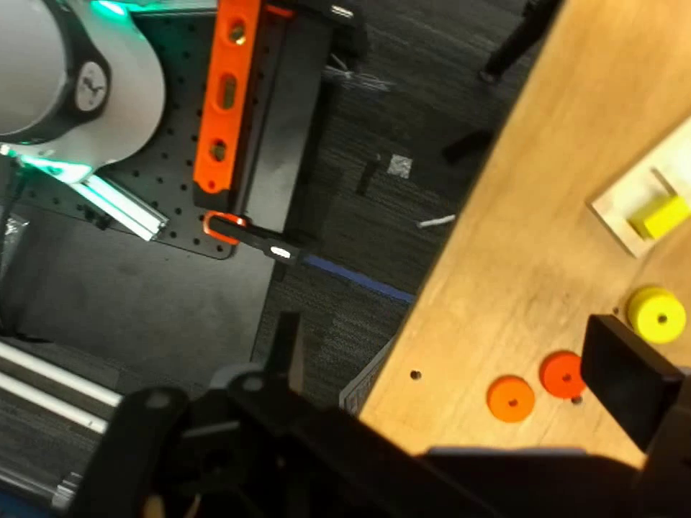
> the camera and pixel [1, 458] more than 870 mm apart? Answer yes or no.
Yes.
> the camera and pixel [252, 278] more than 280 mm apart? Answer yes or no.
Yes.
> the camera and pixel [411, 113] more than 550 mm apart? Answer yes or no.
Yes.
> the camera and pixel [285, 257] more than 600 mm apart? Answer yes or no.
No.
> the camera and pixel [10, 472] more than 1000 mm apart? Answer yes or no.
Yes.
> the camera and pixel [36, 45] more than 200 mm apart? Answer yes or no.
Yes.
